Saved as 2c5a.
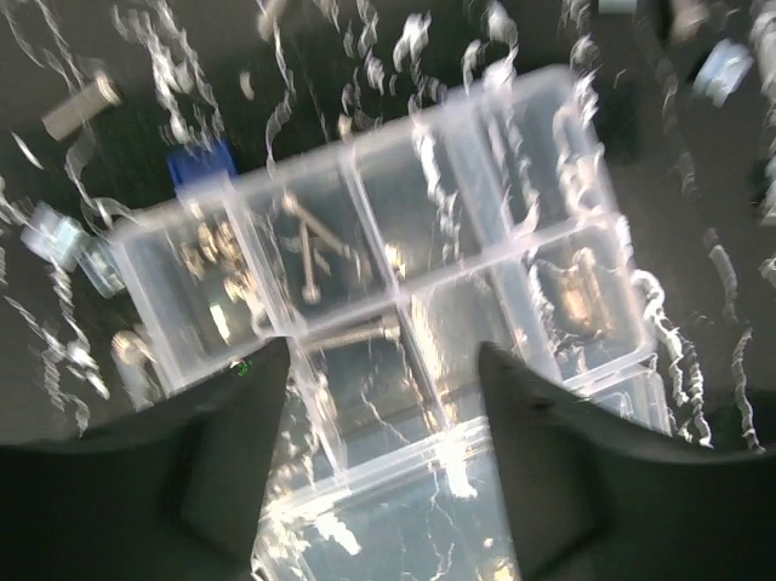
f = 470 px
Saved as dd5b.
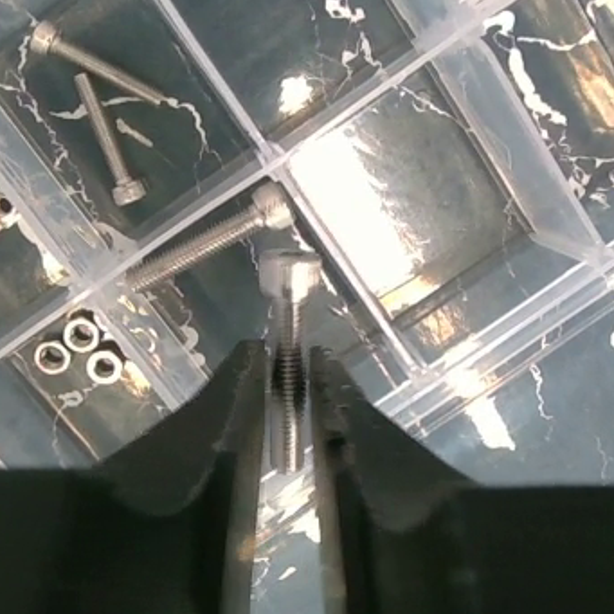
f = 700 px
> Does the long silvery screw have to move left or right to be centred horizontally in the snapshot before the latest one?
Left.
